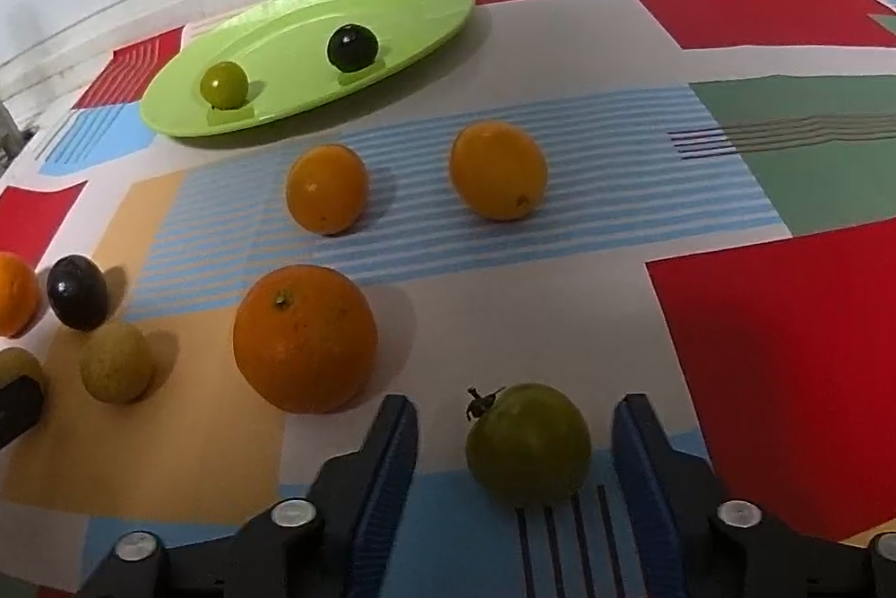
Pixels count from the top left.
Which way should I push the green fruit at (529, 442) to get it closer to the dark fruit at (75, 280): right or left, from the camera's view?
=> left
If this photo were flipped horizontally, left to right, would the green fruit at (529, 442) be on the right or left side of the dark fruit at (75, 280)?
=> left
